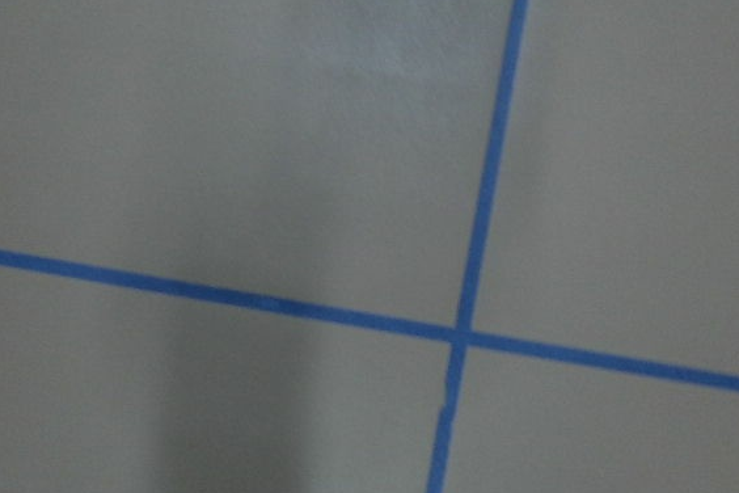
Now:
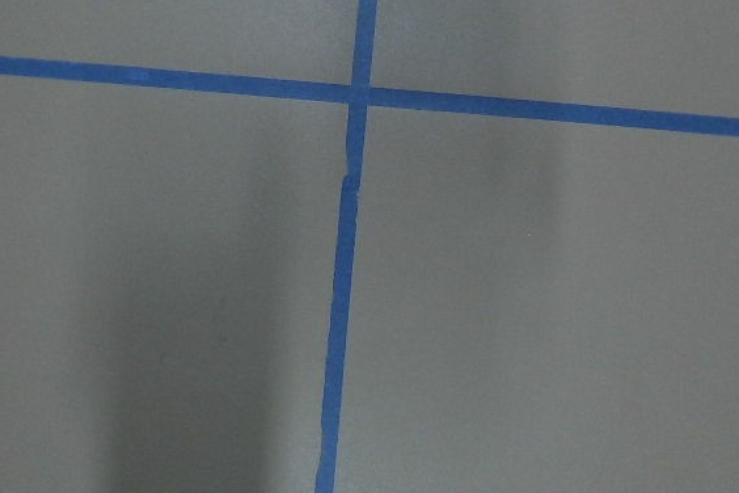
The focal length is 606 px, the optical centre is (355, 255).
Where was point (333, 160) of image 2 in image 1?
[433, 391]
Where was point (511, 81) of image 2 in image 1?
[594, 335]
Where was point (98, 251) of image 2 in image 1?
[219, 455]
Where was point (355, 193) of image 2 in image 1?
[451, 422]
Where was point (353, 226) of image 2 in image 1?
[446, 452]
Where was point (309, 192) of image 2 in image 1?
[410, 418]
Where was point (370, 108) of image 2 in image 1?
[469, 348]
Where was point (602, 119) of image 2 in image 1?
[671, 375]
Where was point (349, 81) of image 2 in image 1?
[453, 324]
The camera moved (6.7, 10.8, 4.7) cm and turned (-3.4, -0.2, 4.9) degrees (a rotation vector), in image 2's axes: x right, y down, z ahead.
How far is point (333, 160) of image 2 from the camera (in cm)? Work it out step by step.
In image 1: (433, 391)
Lens distortion: small
With the camera's turn undone = (433, 391) rotated by (3.4, 0.2, -4.9) degrees = (444, 347)
Disparity in y = 347 − 160 = 187 px
Pixels from centre = 347 − 255 = 92 px
Depth = (focal length × move down − pixels from centre × move ahead) / disparity = (606 × 10.8 − 92 × 4.7) / 187 = (6544.8 − 432.4) / 187 = 6112.4 / 187 = 32.7 cm
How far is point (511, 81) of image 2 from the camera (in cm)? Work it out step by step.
In image 1: (594, 335)
Lens distortion: small
With the camera's turn undone = (594, 335) rotated by (3.4, 0.2, -4.9) degrees = (600, 278)
Disparity in y = 278 − 81 = 197 px
Pixels from centre = 278 − 255 = 23 px
Depth = (focal length × move down − pixels from centre × move ahead) / disparity = (606 × 10.8 − 23 × 4.7) / 197 = (6544.8 − 108.1) / 197 = 6436.7 / 197 = 32.7 cm
